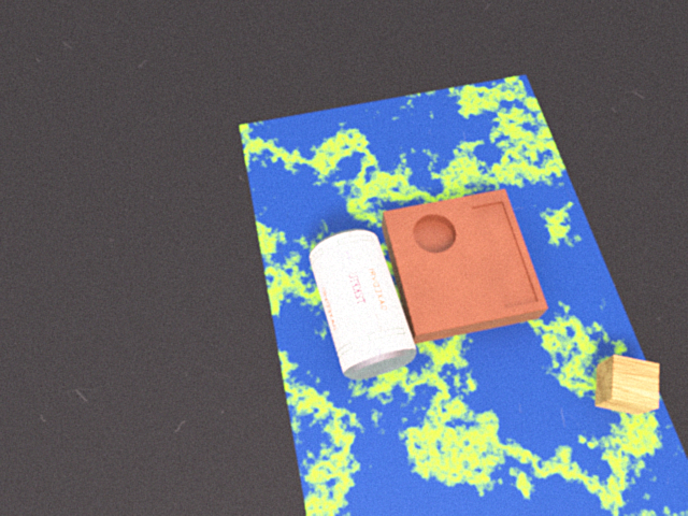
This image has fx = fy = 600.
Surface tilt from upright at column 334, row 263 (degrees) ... 63 deg
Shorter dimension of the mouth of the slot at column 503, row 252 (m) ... 0.03 m
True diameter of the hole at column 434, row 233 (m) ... 0.04 m
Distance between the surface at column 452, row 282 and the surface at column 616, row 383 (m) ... 0.16 m
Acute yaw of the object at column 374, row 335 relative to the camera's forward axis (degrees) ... 16 deg
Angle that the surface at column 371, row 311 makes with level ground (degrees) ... 4 deg
